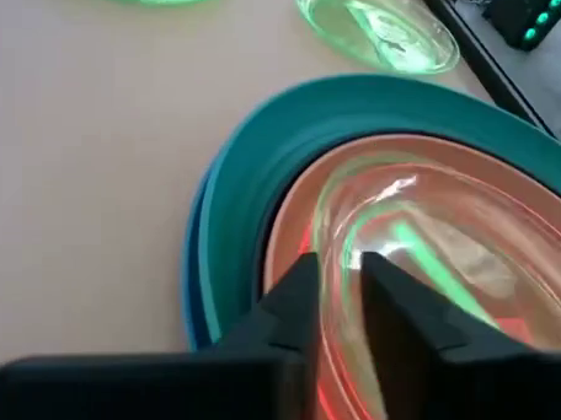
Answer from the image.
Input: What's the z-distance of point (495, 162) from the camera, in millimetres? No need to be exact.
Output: around 213 mm
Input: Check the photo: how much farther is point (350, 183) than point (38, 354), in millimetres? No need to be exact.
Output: around 43 mm
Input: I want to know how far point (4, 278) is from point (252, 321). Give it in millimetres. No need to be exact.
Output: around 127 mm
